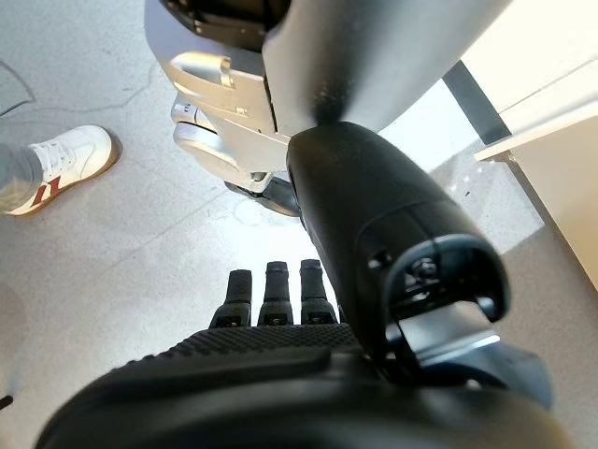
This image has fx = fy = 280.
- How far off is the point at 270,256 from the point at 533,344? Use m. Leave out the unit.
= 0.750
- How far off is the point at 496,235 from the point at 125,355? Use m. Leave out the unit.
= 1.031
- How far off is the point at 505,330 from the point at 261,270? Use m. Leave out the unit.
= 0.680
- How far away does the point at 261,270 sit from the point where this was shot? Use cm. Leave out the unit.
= 77.6
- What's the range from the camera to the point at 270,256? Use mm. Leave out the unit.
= 783
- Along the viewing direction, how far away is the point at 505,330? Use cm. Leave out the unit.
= 76.6
